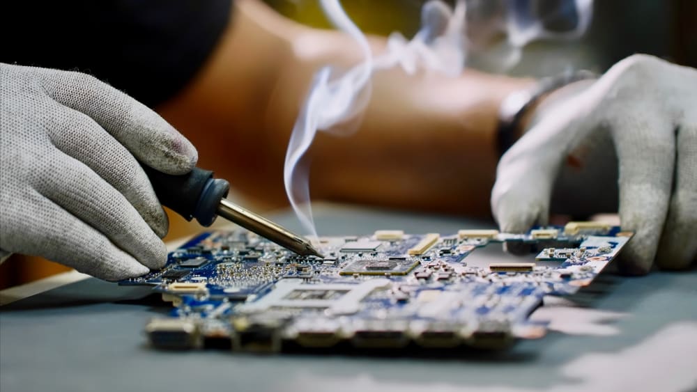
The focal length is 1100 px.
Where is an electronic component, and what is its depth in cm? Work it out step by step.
Position in the image: (371, 289)
Edges: (120, 283), (622, 248)
Apparent size = √((622 - 120)² + (283 - 248)²) = 503 px
Real size ≈ 23.0 cm
Distance = focal length × real size / apparent size = 1100 × 23.0 / 503 = 50.3 cm
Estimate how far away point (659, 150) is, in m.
0.599
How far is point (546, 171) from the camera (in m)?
0.642
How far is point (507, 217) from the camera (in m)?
0.622
